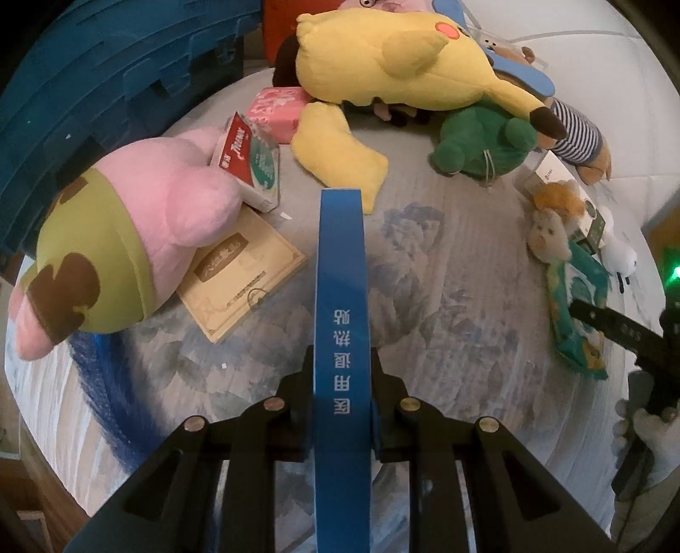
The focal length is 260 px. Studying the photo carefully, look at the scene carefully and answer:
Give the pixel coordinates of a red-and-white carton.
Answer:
[250, 162]

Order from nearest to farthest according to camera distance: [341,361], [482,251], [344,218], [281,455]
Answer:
[281,455] → [341,361] → [344,218] → [482,251]

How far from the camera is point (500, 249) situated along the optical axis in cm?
23.4

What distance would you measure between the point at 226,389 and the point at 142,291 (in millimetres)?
92

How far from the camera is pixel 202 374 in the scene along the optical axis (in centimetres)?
17.1

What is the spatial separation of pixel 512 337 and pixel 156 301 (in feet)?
0.94

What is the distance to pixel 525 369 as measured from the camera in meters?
0.18

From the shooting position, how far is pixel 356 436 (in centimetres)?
8.2

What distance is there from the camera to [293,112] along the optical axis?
0.24 meters

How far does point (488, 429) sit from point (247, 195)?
0.22 meters

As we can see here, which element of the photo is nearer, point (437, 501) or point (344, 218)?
point (437, 501)

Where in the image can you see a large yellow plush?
(395, 55)

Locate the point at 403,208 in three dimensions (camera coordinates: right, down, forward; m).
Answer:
(0.064, -0.079, 0.245)

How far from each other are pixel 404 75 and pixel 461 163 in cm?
12.0

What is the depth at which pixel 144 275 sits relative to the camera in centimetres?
11.9

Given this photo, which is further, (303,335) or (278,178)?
(278,178)

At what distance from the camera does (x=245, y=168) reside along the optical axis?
0.643 ft

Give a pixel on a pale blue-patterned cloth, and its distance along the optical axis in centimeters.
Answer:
(446, 297), 20.8 centimeters

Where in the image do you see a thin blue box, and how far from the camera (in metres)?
(341, 323), 0.103 metres

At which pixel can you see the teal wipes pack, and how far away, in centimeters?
(561, 312), 18.7 centimeters

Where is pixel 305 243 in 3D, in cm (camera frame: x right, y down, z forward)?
(-2.9, -3.9, 22.2)

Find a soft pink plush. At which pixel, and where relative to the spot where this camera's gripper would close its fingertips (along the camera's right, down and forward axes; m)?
(140, 220), offset (-0.110, -0.072, -0.020)

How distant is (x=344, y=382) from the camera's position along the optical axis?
9.1 cm
